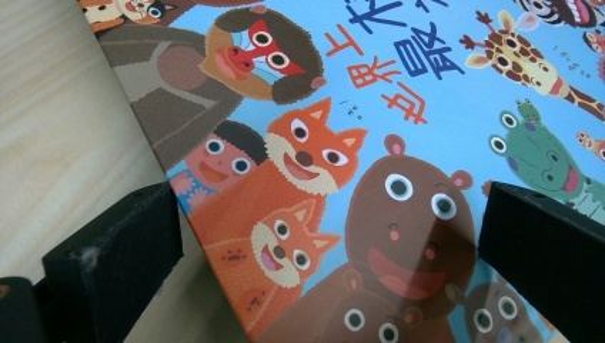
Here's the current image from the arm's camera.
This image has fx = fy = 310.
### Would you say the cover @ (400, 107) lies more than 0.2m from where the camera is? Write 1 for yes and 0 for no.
0

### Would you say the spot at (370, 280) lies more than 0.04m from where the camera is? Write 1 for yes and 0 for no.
1

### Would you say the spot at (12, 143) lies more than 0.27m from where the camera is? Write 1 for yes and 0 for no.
0

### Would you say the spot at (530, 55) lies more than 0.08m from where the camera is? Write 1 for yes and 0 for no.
1

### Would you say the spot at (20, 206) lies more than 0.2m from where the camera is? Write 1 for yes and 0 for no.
0

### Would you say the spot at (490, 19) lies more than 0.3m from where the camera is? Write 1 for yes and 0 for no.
0

